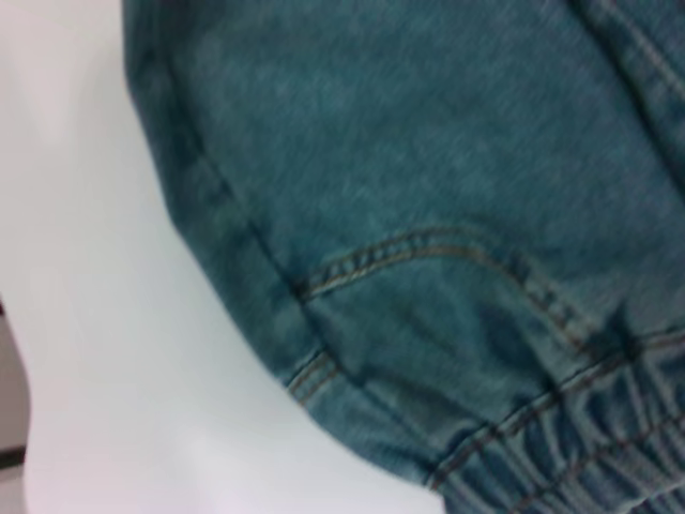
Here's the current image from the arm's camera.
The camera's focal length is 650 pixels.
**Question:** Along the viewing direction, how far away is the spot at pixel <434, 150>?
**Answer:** 246 mm.

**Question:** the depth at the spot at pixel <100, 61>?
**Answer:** 300 mm.

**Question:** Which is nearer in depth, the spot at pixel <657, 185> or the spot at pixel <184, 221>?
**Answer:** The spot at pixel <657, 185>.

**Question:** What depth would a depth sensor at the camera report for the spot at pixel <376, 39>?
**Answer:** 257 mm.

